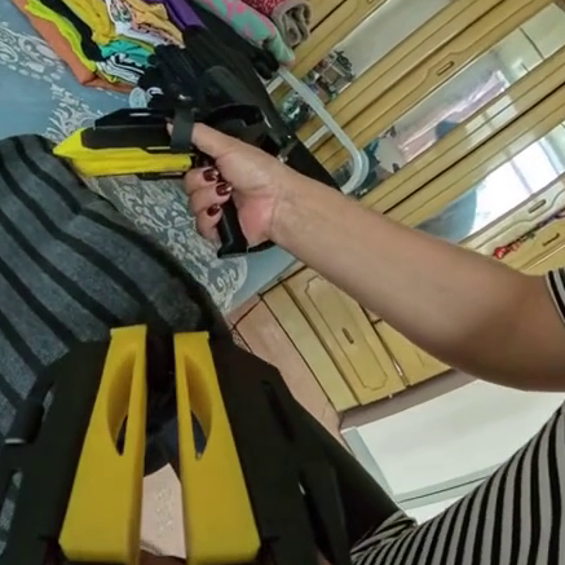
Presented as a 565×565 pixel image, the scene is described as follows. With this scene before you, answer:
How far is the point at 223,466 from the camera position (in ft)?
0.24

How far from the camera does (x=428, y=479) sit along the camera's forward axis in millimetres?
1848

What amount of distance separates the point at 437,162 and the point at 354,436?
1364mm

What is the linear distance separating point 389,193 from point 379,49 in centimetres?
61.3

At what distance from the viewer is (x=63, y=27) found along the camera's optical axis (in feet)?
2.00

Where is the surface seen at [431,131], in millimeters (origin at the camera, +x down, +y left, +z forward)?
(-641, -661, 1488)

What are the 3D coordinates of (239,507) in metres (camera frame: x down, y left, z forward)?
(0.045, 0.006, 0.065)

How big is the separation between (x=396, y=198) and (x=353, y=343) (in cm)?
69.8

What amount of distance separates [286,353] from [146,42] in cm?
149.5

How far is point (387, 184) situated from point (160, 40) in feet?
3.86

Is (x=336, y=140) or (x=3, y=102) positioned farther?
(x=336, y=140)

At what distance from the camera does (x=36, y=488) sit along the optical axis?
0.05m

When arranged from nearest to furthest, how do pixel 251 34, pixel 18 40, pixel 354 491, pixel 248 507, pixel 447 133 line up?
pixel 248 507, pixel 354 491, pixel 18 40, pixel 251 34, pixel 447 133

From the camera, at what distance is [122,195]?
515mm

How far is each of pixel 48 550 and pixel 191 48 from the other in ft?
2.41

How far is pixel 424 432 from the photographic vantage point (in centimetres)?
176.3

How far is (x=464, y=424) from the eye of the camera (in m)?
1.69

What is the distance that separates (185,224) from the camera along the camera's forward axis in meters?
0.60

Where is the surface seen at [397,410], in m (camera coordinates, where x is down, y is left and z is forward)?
(0.610, -0.609, 1.772)

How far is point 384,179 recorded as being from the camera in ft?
5.30

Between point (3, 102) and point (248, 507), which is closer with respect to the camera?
point (248, 507)

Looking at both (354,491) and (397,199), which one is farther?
(397,199)

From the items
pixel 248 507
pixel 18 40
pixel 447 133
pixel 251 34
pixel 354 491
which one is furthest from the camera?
pixel 447 133
